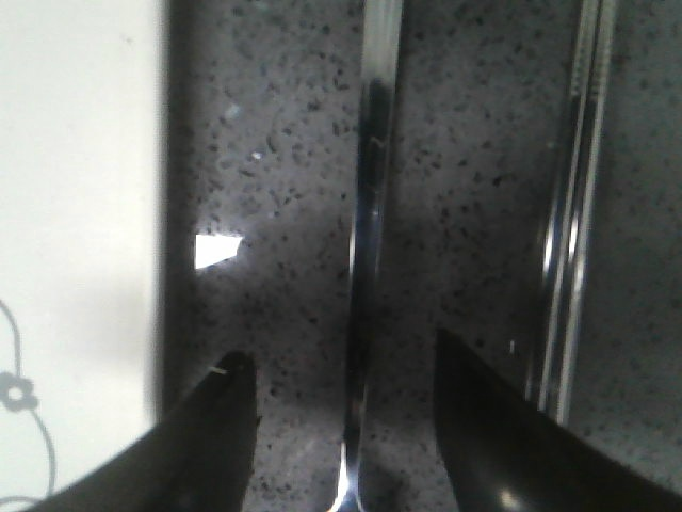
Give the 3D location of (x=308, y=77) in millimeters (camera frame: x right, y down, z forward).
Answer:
(-7, -39, 124)

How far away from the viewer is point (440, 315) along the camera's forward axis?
13.5 centimetres

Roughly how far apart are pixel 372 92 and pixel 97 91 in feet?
0.211

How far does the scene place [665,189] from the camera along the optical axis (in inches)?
5.08

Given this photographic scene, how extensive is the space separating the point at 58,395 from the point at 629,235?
0.151 m

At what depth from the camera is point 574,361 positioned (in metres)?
0.137

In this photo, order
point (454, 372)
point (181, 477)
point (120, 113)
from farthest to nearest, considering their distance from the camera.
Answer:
1. point (120, 113)
2. point (454, 372)
3. point (181, 477)

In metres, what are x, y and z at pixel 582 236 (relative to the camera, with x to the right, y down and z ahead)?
(0.061, -0.002, 0.131)

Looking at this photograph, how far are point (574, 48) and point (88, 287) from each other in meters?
0.131

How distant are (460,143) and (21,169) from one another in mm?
106

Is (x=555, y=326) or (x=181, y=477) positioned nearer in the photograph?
(x=181, y=477)

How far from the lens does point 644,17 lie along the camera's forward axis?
122mm

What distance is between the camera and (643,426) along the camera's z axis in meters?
0.141

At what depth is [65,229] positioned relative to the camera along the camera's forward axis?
130 millimetres

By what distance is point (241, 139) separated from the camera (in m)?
0.127

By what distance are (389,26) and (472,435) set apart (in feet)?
0.295

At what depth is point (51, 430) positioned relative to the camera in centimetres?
14.0

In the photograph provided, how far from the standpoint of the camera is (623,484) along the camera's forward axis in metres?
0.065

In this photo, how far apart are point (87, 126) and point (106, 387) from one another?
0.218ft

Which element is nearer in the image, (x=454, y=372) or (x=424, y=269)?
(x=454, y=372)

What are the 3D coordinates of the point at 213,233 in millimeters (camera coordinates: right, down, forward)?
(-31, -3, 131)

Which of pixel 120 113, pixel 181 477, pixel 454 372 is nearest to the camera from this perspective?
pixel 181 477
